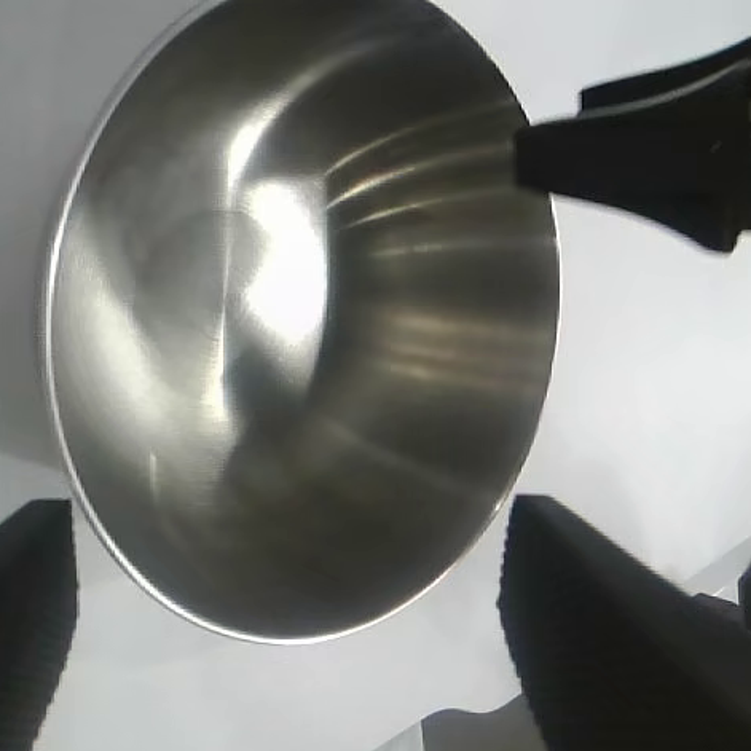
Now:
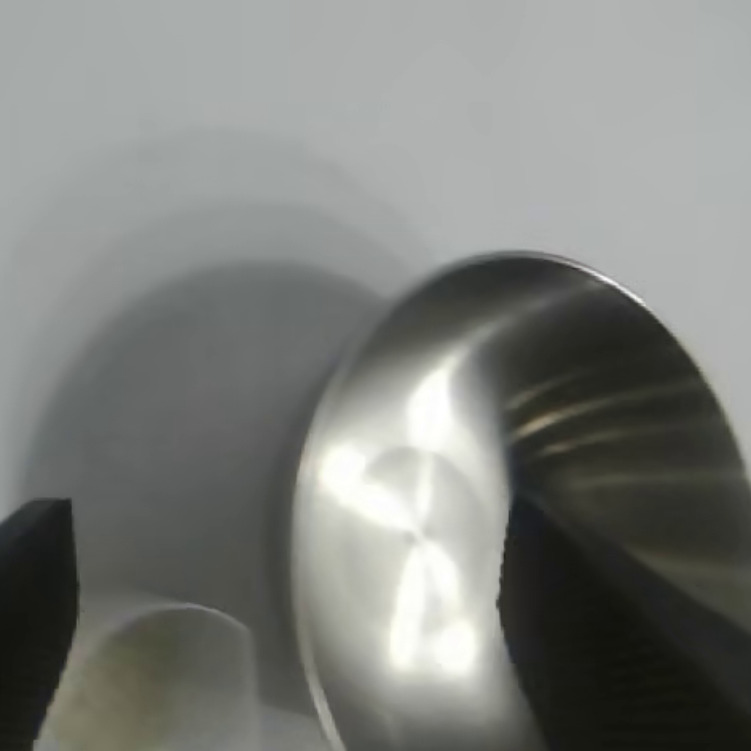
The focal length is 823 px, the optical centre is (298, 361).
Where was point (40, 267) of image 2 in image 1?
out of view
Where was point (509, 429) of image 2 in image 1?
[330, 193]
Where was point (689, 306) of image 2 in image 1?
[528, 84]
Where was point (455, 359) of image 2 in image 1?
[271, 111]
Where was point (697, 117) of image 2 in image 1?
out of view
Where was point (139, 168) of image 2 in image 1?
out of view
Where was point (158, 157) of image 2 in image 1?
out of view
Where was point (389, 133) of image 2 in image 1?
out of view
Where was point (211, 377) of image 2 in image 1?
out of view
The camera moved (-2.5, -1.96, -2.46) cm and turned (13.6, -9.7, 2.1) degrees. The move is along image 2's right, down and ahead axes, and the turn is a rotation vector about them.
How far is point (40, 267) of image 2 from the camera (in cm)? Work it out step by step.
In image 1: out of view, so can't triangulate
Estimated depth ≈ 31.6 cm
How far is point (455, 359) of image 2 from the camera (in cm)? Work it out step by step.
In image 1: (271, 111)
Lens distortion: small
With the camera's turn undone = (271, 111) rotated by (-13.6, 9.7, -2.1) degrees = (405, 311)
Parallax in x = 405 - 455 = -50 px
Pixels from centre = 405 - 298 = 107 px
Depth = (focal length × move right - pixels from centre × move ahead) / parallax = (823 × (-2.5) - 107 × (-2.46)) / (-50) = (-2057.5 - (-263.22)) / (-50) = -1794.28 / (-50) = 35.9 cm
